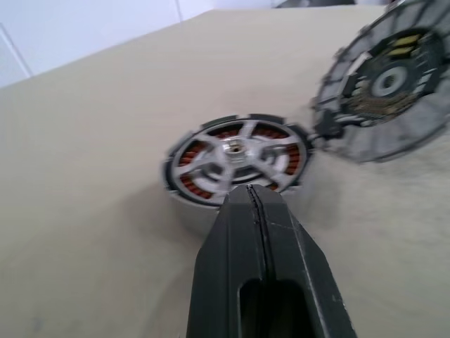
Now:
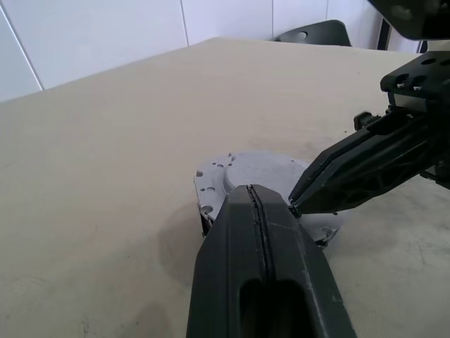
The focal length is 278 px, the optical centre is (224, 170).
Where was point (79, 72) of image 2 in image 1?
[71, 56]
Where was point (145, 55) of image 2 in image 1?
[138, 33]
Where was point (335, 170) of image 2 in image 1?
moved
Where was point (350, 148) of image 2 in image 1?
moved
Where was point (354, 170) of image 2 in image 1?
moved
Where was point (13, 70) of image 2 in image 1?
out of view
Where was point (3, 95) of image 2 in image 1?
out of view
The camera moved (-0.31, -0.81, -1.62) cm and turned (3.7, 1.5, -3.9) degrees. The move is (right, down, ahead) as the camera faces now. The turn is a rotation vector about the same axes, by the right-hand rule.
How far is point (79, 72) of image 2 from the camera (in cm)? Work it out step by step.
Same point in image 1: (71, 56)
Lens distortion: small
Without the rotation = (71, 56) rotated by (-3.7, -1.5, 3.9) degrees = (73, 65)
Disparity in y = 65 - 72 = -7 px, too small to triangulate
Depth by eye ~ 53.3 cm
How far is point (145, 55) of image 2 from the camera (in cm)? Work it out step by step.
Same point in image 1: (138, 33)
Lens distortion: small
Without the rotation = (138, 33) rotated by (-3.7, -1.5, 3.9) degrees = (141, 48)
Disparity in y = 48 - 55 = -7 px, too small to triangulate
Depth by eye ~ 62.9 cm
